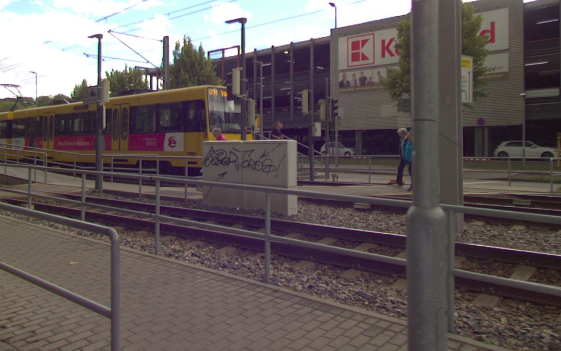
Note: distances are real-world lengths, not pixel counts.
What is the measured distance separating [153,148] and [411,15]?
18366 millimetres

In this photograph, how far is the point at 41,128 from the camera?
26233 mm

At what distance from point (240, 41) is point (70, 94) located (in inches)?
2045

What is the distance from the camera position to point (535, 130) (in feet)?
163

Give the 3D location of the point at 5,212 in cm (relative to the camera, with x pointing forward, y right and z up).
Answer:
(993, -587, -78)

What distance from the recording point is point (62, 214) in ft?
30.2

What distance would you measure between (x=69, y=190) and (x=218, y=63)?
42638mm

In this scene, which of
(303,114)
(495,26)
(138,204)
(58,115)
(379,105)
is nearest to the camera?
(138,204)

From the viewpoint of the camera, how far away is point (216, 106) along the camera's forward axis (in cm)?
1819

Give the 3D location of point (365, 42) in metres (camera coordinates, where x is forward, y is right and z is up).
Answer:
(42.55, 7.28, 11.13)

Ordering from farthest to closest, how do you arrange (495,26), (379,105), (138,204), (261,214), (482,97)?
(379,105) → (495,26) → (482,97) → (138,204) → (261,214)

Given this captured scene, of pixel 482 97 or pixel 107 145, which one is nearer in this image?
pixel 107 145

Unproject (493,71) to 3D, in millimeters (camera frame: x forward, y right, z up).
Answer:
(30285, 12495, 6060)

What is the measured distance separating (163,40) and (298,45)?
22.8m

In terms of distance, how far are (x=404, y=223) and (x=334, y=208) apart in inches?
100

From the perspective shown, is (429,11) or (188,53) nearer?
(429,11)

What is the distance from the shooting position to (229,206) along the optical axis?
10106mm

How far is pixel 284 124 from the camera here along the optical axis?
48600 millimetres

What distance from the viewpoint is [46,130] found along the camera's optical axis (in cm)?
2570

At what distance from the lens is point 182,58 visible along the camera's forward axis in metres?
43.2

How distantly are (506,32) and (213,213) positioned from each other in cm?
3324

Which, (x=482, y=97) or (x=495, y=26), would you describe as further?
(x=495, y=26)

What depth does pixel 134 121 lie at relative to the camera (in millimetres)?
20502
